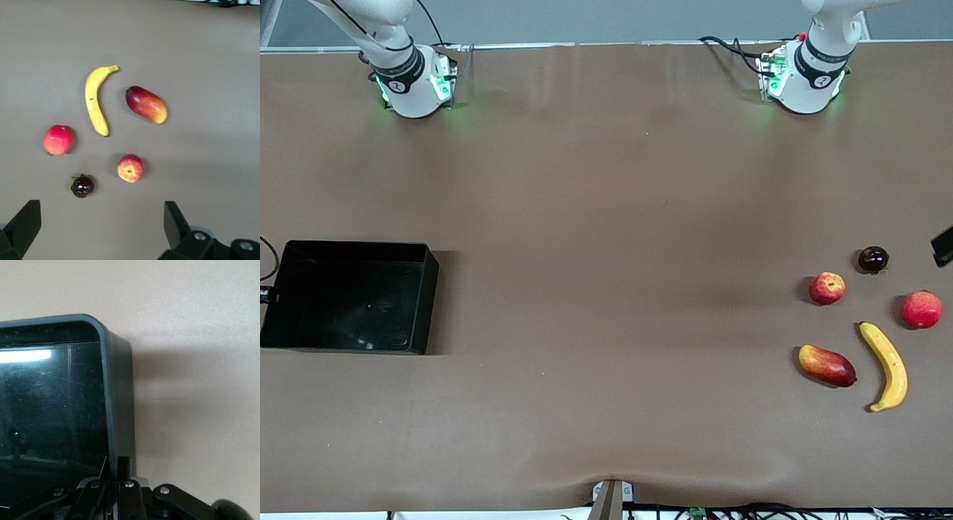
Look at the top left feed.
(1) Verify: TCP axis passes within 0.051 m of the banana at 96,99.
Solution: no
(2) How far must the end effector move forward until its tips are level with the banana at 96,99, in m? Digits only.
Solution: 0.398
